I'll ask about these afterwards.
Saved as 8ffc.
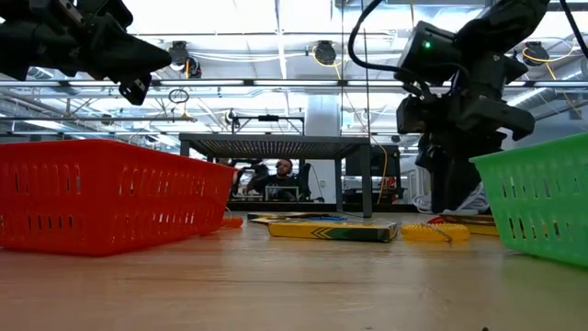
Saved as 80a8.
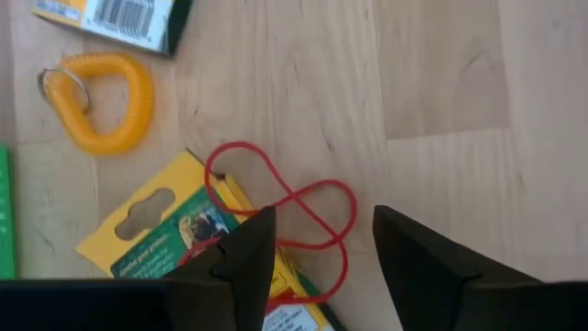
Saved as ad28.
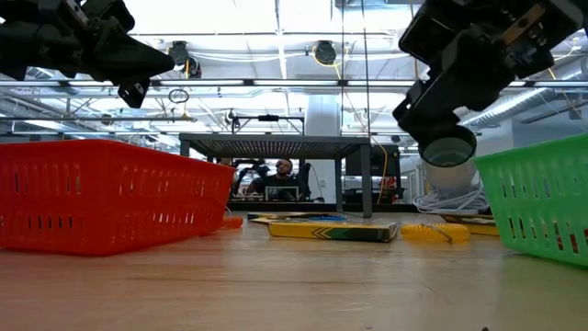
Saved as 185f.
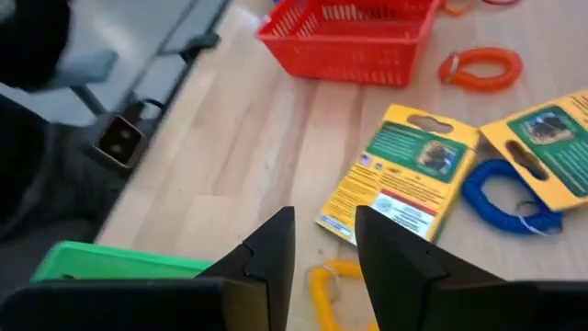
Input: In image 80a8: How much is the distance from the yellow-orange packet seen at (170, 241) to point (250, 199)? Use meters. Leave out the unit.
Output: 0.040
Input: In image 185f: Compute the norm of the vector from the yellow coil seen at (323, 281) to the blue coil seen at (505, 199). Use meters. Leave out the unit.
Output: 0.125
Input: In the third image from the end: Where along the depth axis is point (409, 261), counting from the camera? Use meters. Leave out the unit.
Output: 0.078
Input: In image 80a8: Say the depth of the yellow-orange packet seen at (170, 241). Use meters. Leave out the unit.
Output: 0.130
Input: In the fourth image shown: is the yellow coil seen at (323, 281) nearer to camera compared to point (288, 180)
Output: Yes.
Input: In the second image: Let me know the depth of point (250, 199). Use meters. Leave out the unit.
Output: 0.134
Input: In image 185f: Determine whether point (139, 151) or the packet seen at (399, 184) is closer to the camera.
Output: packet seen at (399, 184)
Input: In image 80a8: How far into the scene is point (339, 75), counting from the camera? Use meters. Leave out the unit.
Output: 0.129
